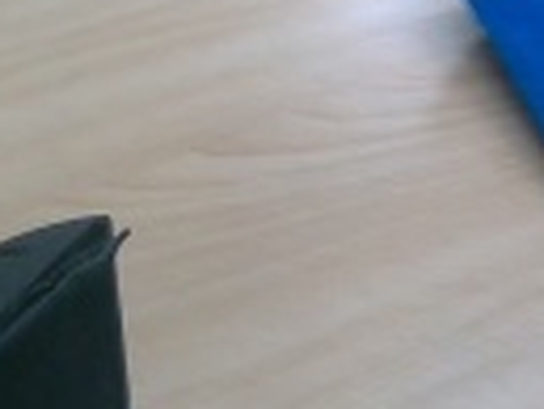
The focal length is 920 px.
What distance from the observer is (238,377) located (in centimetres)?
19.5

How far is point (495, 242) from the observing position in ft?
0.71

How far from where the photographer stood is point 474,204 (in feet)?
0.73

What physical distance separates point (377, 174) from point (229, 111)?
0.04 metres

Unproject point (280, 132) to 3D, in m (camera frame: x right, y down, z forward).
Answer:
(0.003, -0.019, 0.241)

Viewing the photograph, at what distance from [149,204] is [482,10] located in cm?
11.0

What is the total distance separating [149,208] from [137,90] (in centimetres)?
4.1

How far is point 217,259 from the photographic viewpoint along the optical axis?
0.21m

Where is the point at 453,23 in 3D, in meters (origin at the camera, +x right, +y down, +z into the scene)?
(0.054, -0.054, 0.269)

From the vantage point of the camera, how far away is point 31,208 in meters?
0.23

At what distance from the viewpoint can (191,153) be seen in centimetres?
23.6

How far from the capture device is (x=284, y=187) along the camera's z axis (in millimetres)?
229

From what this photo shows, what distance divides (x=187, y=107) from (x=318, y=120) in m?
0.03

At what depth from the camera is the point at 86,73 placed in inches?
10.06

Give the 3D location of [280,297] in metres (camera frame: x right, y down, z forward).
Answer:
(0.003, 0.021, 0.207)

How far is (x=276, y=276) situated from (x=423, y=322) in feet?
0.12

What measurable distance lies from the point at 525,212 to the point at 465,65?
55 mm

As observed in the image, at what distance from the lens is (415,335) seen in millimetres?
200
